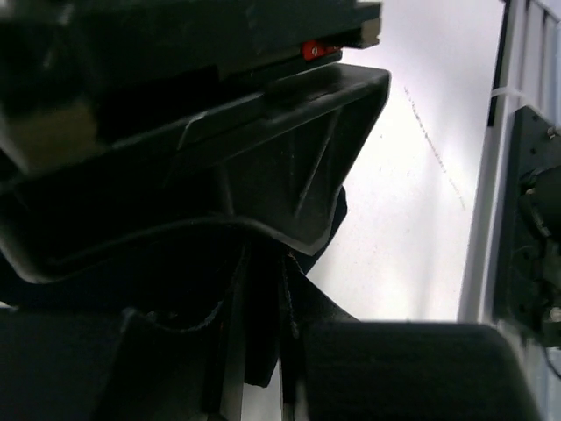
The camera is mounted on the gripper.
<question>Work out whether the point at column 391, row 44 or the point at column 159, row 404 is the more distant one.</question>
<answer>point at column 391, row 44</answer>
<question>Give me the direct distance from the point at column 481, row 230 to the point at column 391, row 44. Give it in mm. Just the number.</question>
<answer>159</answer>
<question>How far is the point at column 397, row 113 from me, looking through this camera (mm)? Just the number.</question>
<answer>249</answer>
<question>Okay, the point at column 287, row 174 versus the point at column 64, row 286: which one's closer to the camera?</question>
<answer>point at column 287, row 174</answer>
<question>I want to know how far the point at column 512, row 82 is from the camera. Give it in mm. Just the number.</question>
<answer>330</answer>
<question>If I drew a straight line from the point at column 287, row 174 to the point at column 64, row 286, how long would it be (mm)? Just the number.</question>
<answer>104</answer>
<question>Distance of the point at column 481, row 230 from the lens (mm)? Just the number.</question>
<answer>250</answer>
